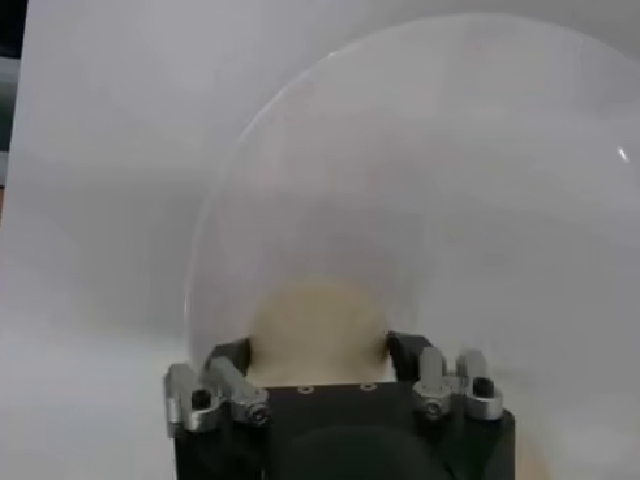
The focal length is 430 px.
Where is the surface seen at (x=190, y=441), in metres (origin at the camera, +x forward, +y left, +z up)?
(0.136, 0.042, -0.066)

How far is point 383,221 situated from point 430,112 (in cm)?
6.8

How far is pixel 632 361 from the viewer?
0.847 ft

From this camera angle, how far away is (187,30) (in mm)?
253

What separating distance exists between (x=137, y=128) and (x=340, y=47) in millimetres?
130

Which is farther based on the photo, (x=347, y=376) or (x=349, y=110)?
(x=349, y=110)

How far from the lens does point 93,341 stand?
0.783 feet

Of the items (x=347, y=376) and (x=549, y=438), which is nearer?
(x=347, y=376)

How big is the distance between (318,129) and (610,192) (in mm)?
176

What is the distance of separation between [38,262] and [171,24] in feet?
0.526

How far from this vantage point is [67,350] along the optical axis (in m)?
0.237

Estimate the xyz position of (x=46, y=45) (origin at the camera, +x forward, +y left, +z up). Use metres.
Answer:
(0.245, 0.162, 0.115)

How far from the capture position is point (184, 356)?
0.794ft

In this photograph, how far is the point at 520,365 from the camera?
10.02 inches

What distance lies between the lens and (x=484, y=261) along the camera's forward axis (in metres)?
0.256

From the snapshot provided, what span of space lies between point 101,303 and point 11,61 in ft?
2.306

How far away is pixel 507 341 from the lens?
255mm

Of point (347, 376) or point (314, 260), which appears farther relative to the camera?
point (314, 260)

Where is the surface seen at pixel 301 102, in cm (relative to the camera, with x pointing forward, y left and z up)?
(24.6, 1.1, 7.8)

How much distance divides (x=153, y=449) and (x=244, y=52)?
9.35 inches

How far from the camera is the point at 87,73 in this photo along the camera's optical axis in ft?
0.809
